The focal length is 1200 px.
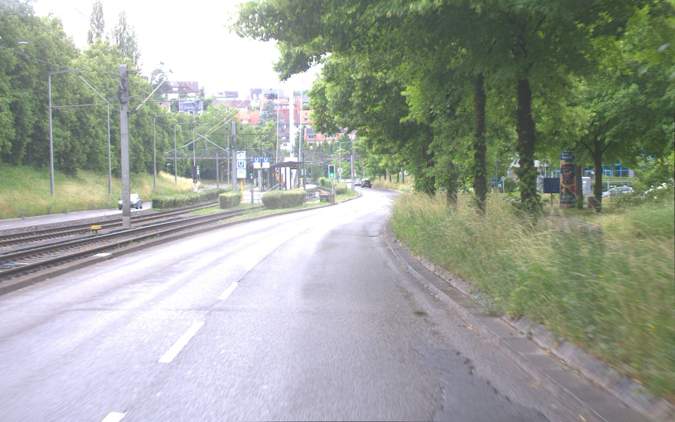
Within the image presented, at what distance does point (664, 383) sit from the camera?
7979mm

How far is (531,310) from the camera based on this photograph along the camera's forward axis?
42.3ft

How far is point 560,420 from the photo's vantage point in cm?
832

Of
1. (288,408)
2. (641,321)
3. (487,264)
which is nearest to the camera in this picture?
(288,408)

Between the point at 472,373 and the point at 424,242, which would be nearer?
the point at 472,373

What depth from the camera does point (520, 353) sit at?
11.3 metres

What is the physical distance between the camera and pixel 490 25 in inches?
704

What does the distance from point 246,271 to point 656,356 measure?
1517 cm

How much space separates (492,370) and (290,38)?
944 cm

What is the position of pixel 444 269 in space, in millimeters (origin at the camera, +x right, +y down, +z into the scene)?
(1949, 1113, 21535)

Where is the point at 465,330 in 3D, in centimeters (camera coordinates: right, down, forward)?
(153, 143, 1408)

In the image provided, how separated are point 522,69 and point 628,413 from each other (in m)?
10.0

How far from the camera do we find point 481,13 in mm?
18075

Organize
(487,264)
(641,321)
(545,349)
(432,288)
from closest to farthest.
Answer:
(641,321) < (545,349) < (487,264) < (432,288)

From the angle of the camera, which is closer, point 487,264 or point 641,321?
point 641,321

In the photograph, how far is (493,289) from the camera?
51.4ft

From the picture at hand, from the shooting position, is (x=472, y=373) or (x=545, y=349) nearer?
(x=472, y=373)

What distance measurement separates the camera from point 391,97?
41.0 meters

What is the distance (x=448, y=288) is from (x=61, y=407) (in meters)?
10.8

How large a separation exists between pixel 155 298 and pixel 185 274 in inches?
185

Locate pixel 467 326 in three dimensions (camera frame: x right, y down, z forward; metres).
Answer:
(1.58, 1.42, 14.41)

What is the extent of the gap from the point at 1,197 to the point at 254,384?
70.3 meters

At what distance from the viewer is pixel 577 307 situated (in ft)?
33.3
